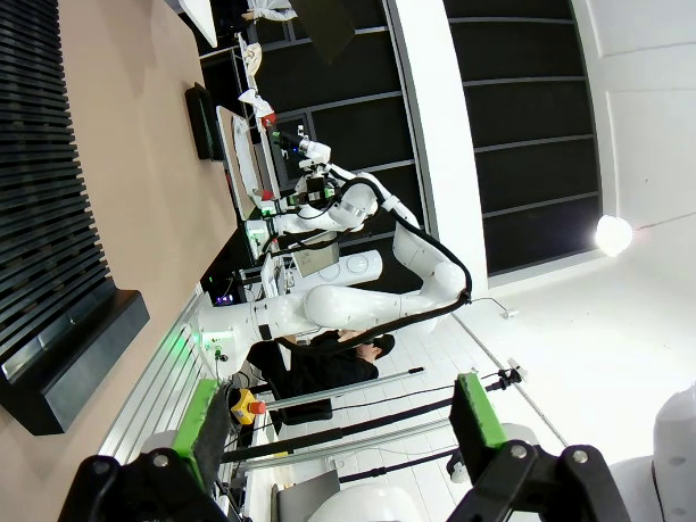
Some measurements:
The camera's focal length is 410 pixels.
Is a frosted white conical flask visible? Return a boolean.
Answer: False
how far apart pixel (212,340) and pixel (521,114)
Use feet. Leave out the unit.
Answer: 17.7
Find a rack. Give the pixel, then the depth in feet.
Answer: (42,206), 0.8 feet
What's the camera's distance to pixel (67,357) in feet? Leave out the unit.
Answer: 0.7
